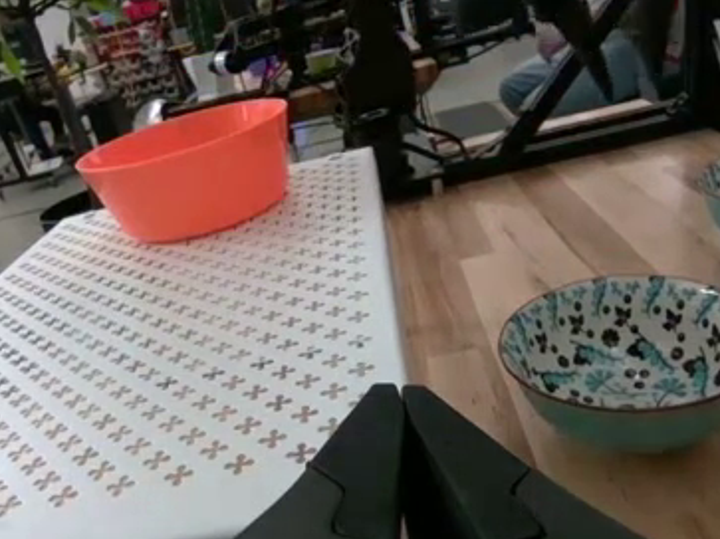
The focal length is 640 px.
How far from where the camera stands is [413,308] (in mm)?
509

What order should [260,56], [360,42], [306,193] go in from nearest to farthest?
[306,193]
[360,42]
[260,56]

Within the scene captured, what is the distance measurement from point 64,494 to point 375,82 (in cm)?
59.6

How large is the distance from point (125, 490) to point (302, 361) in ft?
0.21

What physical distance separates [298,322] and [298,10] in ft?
5.95

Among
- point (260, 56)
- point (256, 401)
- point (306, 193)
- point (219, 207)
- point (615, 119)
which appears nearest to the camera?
point (256, 401)

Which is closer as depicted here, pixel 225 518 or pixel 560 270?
pixel 225 518

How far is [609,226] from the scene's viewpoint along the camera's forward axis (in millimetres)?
563

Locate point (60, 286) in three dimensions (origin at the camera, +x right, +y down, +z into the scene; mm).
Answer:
(-150, 9, 319)

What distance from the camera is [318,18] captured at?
6.179ft

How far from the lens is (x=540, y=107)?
73.9 cm

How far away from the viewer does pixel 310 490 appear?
67 millimetres

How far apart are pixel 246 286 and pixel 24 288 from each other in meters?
0.14

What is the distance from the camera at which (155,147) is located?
40.2cm

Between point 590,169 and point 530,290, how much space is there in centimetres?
27.6

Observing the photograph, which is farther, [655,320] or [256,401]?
[655,320]

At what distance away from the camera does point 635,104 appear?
787 mm

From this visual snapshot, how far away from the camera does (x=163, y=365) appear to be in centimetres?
21.6

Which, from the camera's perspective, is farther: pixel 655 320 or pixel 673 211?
pixel 673 211

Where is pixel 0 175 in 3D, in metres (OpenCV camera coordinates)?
(-2.947, -0.770, 5.248)

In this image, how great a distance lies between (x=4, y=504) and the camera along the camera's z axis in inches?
6.37

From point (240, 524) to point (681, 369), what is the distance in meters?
0.28

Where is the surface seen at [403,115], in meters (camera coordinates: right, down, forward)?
(0.048, -0.170, 0.726)
